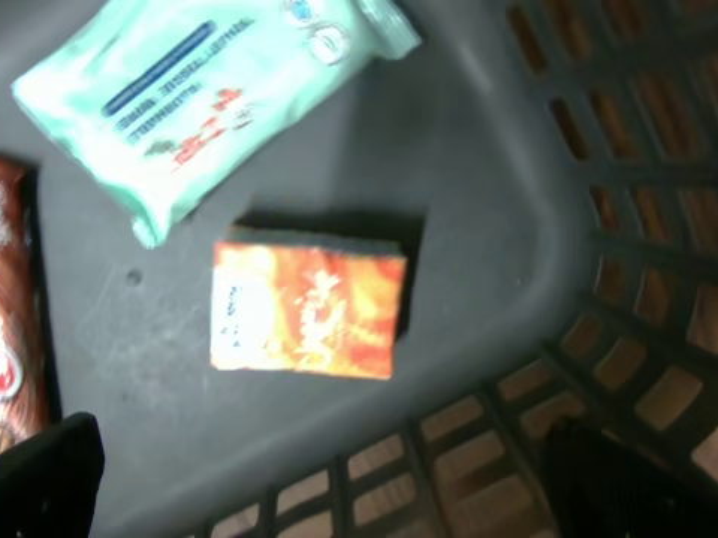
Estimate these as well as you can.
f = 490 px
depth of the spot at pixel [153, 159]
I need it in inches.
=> 6.7
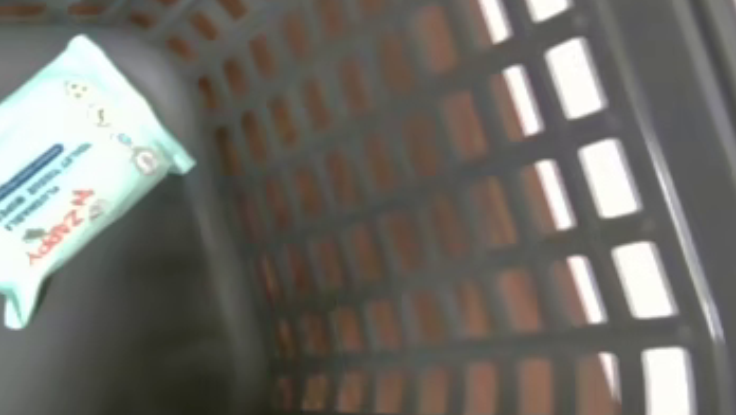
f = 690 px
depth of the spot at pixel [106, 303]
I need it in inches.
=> 12.3
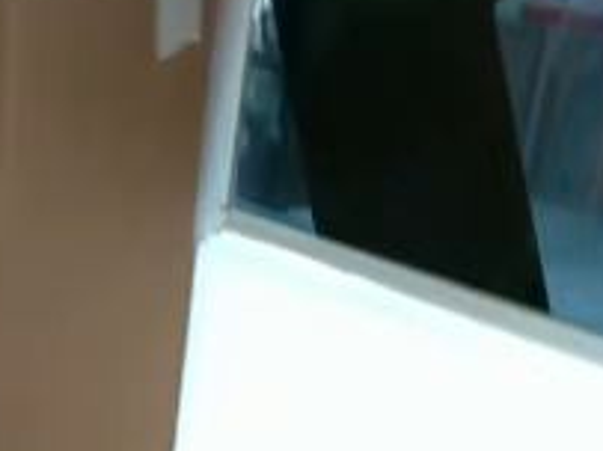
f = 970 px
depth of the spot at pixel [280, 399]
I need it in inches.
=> 33.7
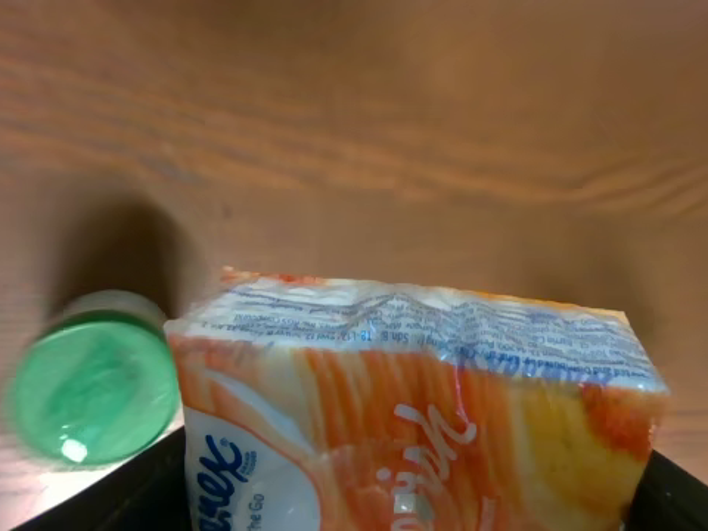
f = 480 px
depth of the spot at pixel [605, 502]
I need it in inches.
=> 2.5
